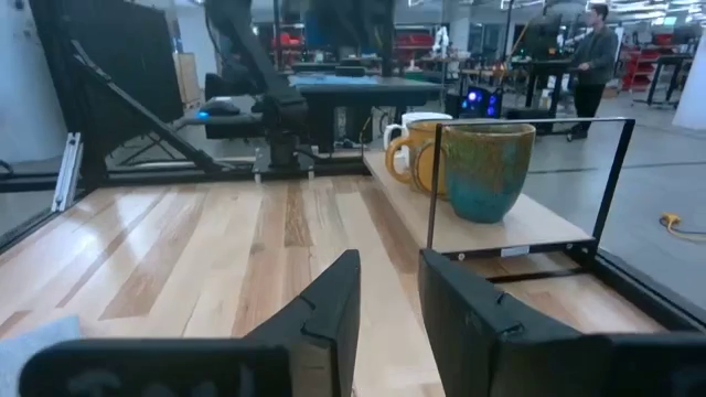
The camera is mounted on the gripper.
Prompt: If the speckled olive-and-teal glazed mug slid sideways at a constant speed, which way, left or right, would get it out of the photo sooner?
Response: right

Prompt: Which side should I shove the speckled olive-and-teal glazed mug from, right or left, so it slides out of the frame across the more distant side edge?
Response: right

